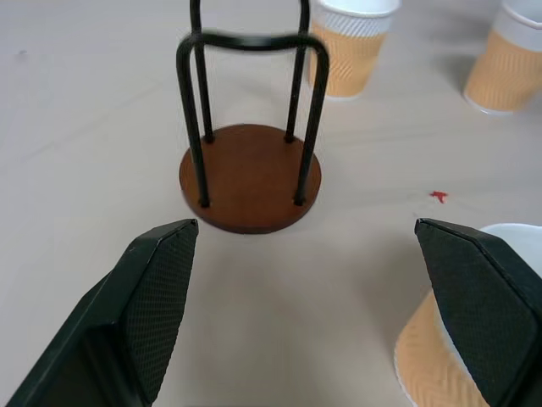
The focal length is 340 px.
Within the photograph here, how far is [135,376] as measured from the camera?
0.210 feet

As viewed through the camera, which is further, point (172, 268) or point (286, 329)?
point (286, 329)

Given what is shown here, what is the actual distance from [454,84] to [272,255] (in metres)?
0.288

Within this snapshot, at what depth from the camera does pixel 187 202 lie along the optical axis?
239 mm

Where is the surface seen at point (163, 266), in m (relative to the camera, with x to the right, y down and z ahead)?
(-0.025, 0.014, 0.076)

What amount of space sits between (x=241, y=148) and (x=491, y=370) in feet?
0.729

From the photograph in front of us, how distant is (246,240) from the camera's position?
0.224 metres

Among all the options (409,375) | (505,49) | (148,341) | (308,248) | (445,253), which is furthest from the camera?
(505,49)

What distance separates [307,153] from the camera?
20.5 cm

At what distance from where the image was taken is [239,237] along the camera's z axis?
22.5 cm

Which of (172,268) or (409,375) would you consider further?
(409,375)

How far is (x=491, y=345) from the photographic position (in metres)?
0.069

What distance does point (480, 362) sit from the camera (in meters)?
0.072

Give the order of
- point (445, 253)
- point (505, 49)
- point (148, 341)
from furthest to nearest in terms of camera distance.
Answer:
point (505, 49), point (445, 253), point (148, 341)

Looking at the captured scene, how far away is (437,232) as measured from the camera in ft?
0.307

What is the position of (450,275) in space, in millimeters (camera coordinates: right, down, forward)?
(46, 18, 85)

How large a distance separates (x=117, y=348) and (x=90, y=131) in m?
0.264

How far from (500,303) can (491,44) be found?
0.320 meters

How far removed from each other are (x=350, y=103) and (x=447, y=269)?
0.261 metres

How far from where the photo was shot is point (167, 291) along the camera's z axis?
3.06 inches

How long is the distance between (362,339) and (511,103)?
0.278 m

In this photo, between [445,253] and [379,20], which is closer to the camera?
[445,253]

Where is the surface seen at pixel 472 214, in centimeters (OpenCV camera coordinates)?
(14.8, 0.7, 24.3)
